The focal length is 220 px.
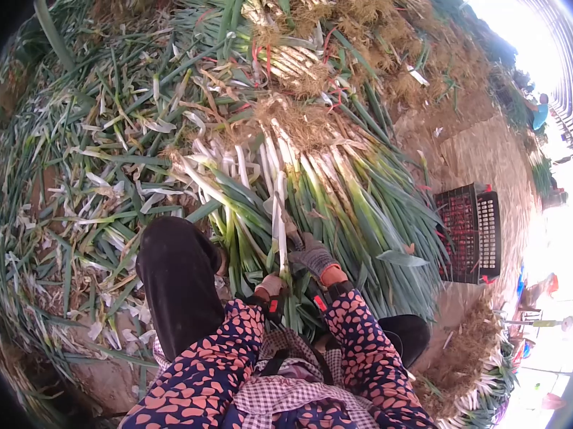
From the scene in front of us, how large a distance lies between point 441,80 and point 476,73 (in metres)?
1.81

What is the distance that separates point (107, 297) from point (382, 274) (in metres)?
0.98

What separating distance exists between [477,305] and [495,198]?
0.89m

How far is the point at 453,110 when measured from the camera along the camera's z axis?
1.30m

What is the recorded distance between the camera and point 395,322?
45.4 centimetres

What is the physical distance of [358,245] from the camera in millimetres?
615

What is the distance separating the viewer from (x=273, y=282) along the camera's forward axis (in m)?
0.54

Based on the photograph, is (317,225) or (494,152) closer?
(317,225)

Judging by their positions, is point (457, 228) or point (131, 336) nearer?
point (131, 336)

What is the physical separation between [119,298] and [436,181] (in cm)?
165.5

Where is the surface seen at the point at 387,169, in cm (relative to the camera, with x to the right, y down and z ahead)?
(39.9, -17.8, 79.7)

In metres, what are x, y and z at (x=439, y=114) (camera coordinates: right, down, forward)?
(1.111, -0.733, 1.201)

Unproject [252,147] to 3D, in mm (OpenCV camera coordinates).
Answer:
(-120, -231, 731)

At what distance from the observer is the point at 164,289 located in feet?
0.93

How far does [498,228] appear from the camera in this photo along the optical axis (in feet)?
2.70

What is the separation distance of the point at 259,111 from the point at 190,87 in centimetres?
32.7

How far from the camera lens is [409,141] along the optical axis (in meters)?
1.05

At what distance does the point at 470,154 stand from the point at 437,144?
1.712ft

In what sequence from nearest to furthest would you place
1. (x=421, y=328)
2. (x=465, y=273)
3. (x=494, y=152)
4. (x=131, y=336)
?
1. (x=421, y=328)
2. (x=131, y=336)
3. (x=465, y=273)
4. (x=494, y=152)

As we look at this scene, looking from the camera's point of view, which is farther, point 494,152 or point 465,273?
point 494,152

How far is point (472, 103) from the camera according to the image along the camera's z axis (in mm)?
1640

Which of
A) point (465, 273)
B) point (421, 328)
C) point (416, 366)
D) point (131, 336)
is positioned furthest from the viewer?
point (416, 366)

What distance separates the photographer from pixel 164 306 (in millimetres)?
279
